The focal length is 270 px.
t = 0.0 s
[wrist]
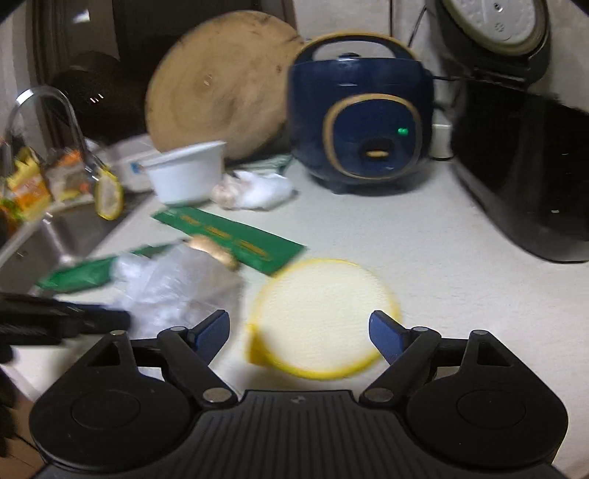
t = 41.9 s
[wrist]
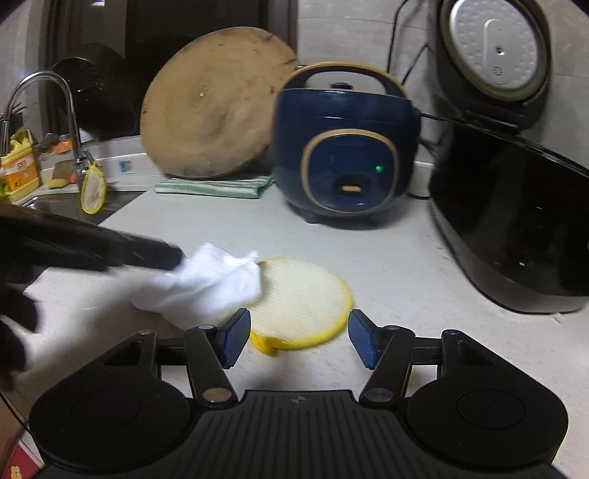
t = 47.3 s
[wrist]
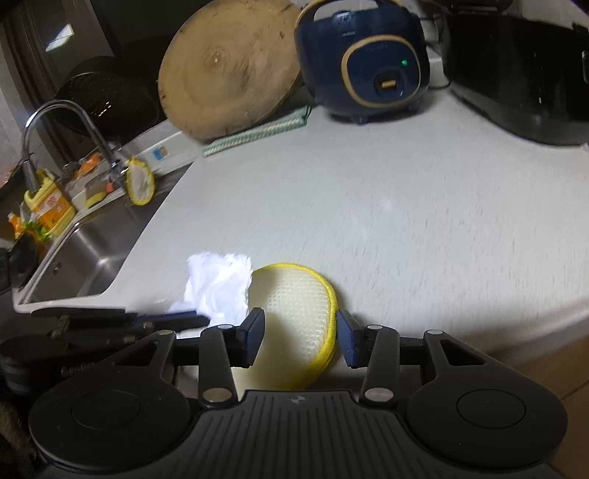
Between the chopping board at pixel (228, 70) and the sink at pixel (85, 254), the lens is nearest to the chopping board.
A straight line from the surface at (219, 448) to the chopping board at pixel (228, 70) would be 61.5 cm long.
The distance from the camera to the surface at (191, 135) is 58.7 cm.
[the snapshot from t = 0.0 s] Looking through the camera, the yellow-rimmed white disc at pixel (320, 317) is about 20.3 cm away.
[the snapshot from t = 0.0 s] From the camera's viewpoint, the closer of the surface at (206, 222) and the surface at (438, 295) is the surface at (438, 295).
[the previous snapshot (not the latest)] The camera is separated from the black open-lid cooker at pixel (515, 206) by 19.5 cm.
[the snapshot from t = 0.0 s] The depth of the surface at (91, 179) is 53.4 cm.
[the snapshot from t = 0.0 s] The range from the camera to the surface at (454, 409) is 4.6 cm.
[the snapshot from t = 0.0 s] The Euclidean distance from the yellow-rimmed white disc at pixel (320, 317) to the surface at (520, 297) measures 17.9 cm.
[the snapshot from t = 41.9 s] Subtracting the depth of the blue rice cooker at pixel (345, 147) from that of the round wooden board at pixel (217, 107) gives 17.6 cm.
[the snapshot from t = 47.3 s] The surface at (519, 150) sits 23.4 cm from the camera.
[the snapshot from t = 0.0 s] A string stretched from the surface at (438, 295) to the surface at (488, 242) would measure 11.1 cm.
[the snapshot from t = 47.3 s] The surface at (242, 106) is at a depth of 51.5 cm.
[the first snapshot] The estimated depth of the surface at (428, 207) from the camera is 32.1 cm.
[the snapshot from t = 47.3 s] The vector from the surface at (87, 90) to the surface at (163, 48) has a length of 23.2 cm.
